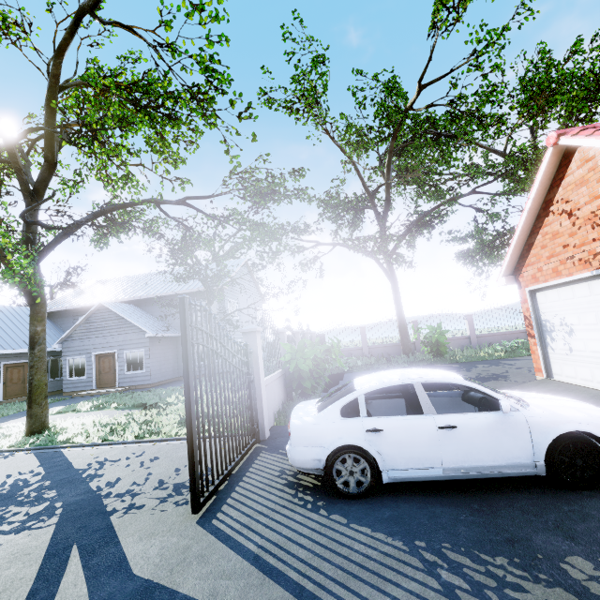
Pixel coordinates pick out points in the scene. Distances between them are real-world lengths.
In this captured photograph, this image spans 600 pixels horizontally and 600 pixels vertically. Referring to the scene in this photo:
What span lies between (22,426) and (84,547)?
33.1 feet

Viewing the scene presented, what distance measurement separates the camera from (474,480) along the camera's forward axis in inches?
161

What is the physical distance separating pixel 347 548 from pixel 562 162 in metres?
8.70

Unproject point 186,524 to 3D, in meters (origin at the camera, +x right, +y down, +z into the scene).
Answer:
(-1.45, 2.86, 3.82)

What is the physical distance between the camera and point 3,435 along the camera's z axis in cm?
1007

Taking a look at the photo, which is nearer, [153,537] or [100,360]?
[153,537]

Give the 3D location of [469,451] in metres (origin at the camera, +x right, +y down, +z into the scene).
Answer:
(2.15, 1.93, 3.82)

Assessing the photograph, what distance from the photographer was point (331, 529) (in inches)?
134

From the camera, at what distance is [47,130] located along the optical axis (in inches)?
351

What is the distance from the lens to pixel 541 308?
8320 mm

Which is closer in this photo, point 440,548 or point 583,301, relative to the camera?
point 440,548

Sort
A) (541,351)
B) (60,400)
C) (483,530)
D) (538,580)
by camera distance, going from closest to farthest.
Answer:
(538,580) → (483,530) → (541,351) → (60,400)

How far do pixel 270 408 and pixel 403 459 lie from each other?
455cm

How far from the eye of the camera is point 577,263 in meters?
6.75

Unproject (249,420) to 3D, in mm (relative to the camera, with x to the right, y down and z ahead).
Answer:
(-1055, 2535, 6312)

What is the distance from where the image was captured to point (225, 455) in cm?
498

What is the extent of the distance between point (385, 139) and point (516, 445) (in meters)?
17.7

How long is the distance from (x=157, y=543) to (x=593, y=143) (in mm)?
9438

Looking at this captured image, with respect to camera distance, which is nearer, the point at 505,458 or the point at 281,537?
the point at 281,537

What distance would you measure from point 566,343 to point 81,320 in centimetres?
2335

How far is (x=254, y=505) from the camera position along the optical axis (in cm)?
408

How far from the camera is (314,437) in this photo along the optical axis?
4.15m

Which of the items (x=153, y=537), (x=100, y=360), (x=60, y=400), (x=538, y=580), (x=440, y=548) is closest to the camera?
(x=538, y=580)
